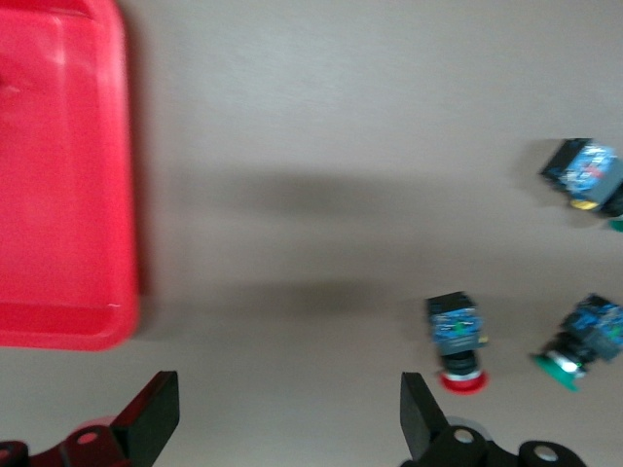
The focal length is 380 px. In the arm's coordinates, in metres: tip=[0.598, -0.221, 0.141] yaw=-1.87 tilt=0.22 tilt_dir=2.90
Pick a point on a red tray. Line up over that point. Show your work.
Red tray: at (68, 276)
Going straight down, the gripper lands at: (298, 258)
Error right in the picture ≈ -0.188 m
Error up in the picture ≈ -0.010 m
Picture right, in the arm's axes = (cos(yaw), sin(yaw)) = (cos(-1.87), sin(-1.87)) = (-0.295, -0.956)
Picture up, in the arm's axes = (-sin(yaw), cos(yaw)) = (0.956, -0.295)
Move = error right × picture right + error up × picture up = -0.188 × (-0.295, -0.956) + (-0.010) × (0.956, -0.295) = (0.046, 0.183) m
Goal = tip + move = (0.598, -0.221) + (0.046, 0.183) = (0.644, -0.038) m
Distance to move = √(0.046² + 0.183²) = 0.189 m
Lined up already (within 0.02 m)? 0.189 ≥ 0.02, so no
